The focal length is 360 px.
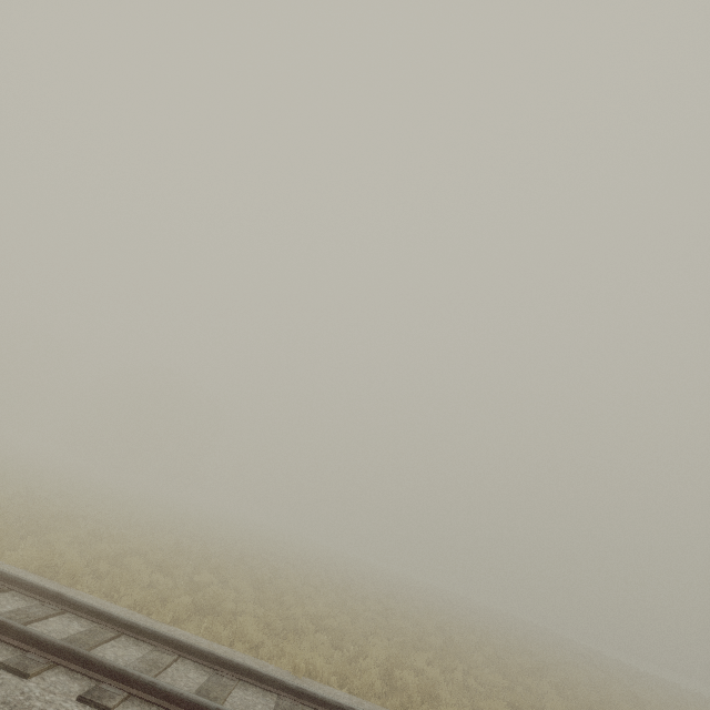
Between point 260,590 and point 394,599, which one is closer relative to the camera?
point 260,590

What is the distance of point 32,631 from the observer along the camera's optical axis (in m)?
4.76

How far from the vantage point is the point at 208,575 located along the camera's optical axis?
1236 centimetres

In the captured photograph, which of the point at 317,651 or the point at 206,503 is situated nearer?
the point at 317,651

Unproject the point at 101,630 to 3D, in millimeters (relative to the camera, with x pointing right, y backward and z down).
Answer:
(-4153, -5816, 4517)

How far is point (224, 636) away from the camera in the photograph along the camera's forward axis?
8.08m

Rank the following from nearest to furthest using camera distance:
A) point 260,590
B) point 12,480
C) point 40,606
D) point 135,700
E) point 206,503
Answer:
point 135,700 < point 40,606 < point 260,590 < point 12,480 < point 206,503

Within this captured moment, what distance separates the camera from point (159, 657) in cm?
560

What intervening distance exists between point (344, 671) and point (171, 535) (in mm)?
13924

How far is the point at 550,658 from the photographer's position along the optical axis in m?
20.1

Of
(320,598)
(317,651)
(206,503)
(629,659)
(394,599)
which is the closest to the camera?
(317,651)

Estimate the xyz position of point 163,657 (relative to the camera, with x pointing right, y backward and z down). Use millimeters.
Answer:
(-3043, -5645, 4807)

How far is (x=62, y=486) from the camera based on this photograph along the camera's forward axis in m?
24.0

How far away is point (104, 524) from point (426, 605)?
22.2 meters

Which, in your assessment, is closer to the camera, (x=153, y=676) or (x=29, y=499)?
(x=153, y=676)

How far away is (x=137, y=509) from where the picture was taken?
24.5 meters
